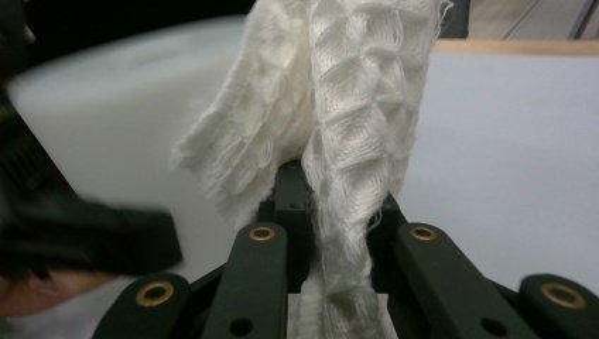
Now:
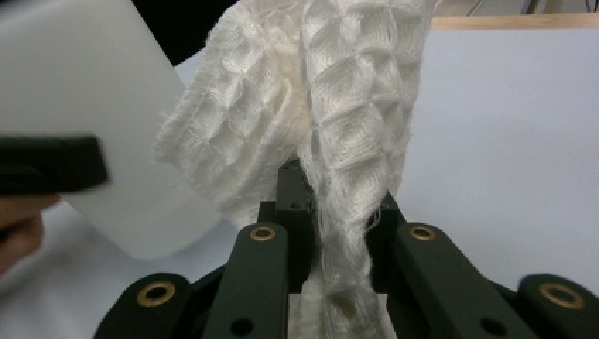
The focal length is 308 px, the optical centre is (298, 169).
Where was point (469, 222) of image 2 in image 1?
[566, 265]
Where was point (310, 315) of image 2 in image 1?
moved
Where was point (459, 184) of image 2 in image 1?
[549, 223]
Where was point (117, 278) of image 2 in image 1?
hidden
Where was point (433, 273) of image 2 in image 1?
on the gripper
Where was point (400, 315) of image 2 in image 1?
on the gripper
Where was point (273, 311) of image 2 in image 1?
on the gripper
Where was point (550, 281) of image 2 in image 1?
on the gripper
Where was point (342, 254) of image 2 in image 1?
moved
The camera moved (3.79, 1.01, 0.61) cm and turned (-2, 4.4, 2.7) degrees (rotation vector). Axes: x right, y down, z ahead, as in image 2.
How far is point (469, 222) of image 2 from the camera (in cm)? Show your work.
Match in image 1: (566, 265)
Lens distortion: small
Without the rotation = (566, 265) rotated by (2, -4.4, -2.7) degrees = (528, 237)
Parallax in x = 528 - 469 = 59 px
Pixels from centre = 528 - 298 = 230 px
Depth = (focal length · move right - pixels from centre · move ahead) / parallax = (308 · 3.79 - 230 · 0.61) / 59 = (1167.32 - 140.3) / 59 = 1027.02 / 59 = 17.4 cm
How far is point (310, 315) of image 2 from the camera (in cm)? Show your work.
Match in image 1: it moved, so can't triangulate
Estimated depth ≈ 8.0 cm
